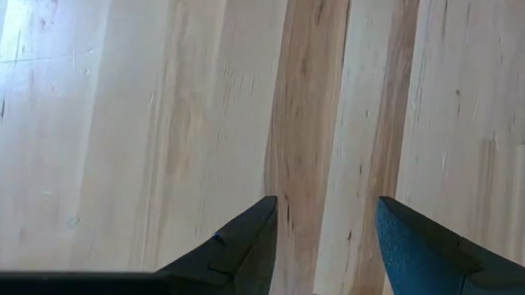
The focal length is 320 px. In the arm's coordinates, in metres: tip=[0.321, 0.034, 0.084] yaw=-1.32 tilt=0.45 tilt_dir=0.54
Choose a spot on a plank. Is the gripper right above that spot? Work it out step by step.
Plank: pixel (488, 54)
Going straight down, the gripper lands at: (340, 199)
Error right in the image ≈ 0.095 m
Error up in the image ≈ 0.092 m
Image right, in the arm's axes = (cos(yaw), sin(yaw)) = (cos(-1.32), sin(-1.32)) = (0.248, -0.969)
Image up, in the arm's axes = (-sin(yaw), cos(yaw)) = (0.969, 0.248)
Move = error right × image right + error up × image up = 0.095 × (0.248, -0.969) + 0.092 × (0.969, 0.248) = (0.113, -0.069) m
Goal = tip + move = (0.321, 0.034) + (0.113, -0.069) = (0.434, -0.035) m
Distance to move = √(0.113² + (-0.069)²) = 0.132 m
Lined up (within 0.02 m)? 0.132 ≥ 0.02, so no
